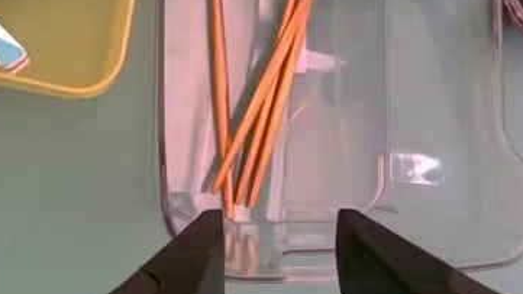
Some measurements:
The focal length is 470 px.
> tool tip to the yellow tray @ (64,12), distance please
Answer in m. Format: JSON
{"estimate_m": 0.193}
